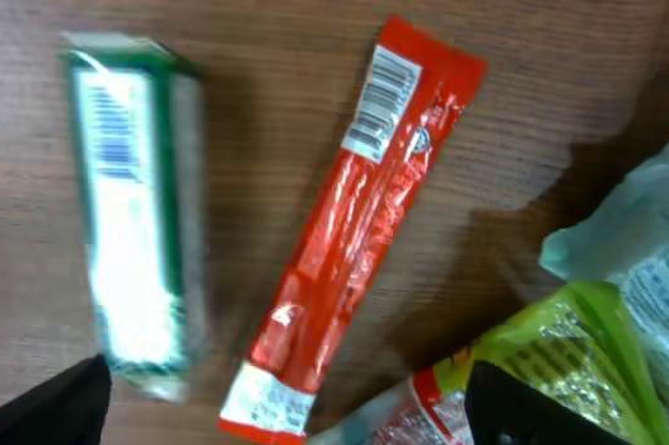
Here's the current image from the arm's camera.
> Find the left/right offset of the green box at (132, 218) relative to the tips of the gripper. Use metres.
0.040 metres left.
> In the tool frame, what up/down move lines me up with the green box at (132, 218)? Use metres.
0.029 metres up.
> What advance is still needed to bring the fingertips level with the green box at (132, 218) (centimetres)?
2.7 centimetres.
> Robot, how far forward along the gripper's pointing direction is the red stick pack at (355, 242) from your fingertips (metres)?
0.049 metres.
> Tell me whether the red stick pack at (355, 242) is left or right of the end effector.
Right.
